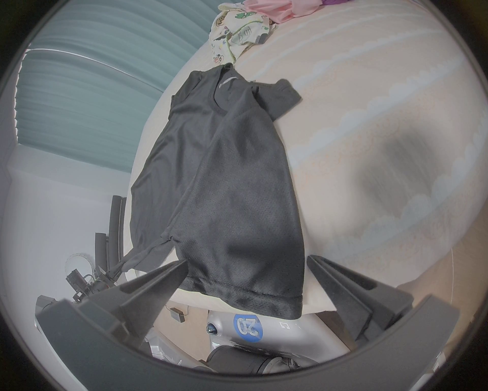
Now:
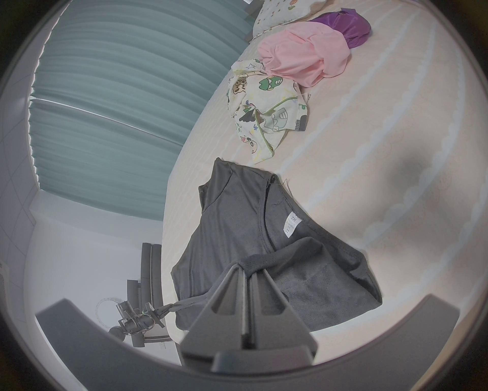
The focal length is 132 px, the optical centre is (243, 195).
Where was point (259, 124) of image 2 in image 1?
[228, 40]
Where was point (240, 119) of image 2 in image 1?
[214, 39]
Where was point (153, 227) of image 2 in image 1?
[125, 179]
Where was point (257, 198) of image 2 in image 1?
[211, 89]
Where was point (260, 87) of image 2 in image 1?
[236, 16]
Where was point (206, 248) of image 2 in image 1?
[161, 154]
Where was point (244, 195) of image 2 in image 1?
[203, 93]
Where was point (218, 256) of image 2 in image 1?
[169, 153]
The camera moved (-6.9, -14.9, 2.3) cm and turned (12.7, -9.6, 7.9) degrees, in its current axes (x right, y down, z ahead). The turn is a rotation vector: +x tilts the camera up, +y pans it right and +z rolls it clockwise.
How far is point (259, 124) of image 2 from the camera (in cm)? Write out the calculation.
Match in image 1: (228, 40)
Lens distortion: too large to triangulate
Depth ≈ 23.1 cm
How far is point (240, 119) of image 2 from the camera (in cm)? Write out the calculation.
Match in image 1: (214, 39)
Lens distortion: too large to triangulate
Depth ≈ 25.8 cm
